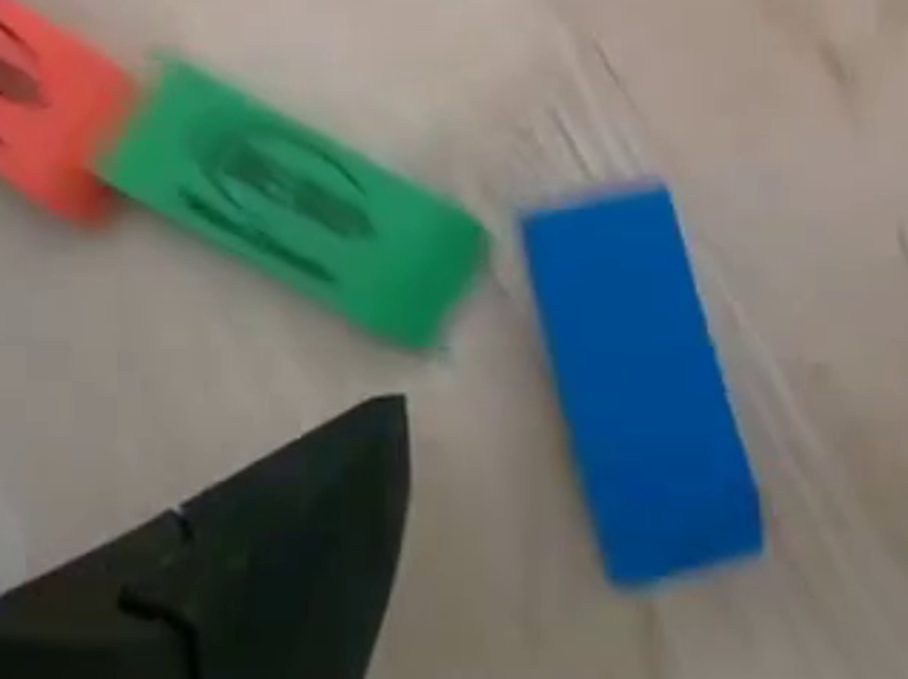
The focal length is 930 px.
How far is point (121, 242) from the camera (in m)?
0.124
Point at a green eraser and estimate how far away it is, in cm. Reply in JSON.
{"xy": [368, 242], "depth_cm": 12.2}
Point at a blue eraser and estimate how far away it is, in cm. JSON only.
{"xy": [654, 439], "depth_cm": 11.9}
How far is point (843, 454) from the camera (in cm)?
12.5
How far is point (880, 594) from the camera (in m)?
0.122
